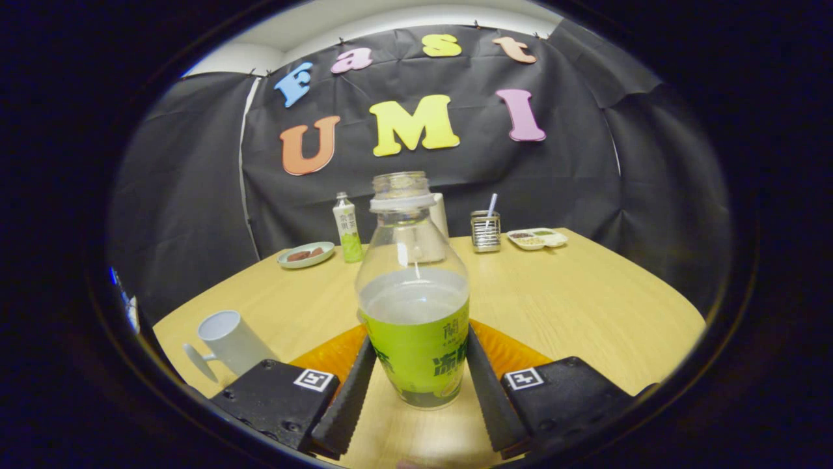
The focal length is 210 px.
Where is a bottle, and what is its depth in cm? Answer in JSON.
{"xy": [412, 279], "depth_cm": 9.8}
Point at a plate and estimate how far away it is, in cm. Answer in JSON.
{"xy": [310, 246], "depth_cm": 72.0}
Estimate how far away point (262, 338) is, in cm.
22.3
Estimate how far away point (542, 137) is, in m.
0.600
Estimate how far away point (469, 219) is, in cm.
75.0
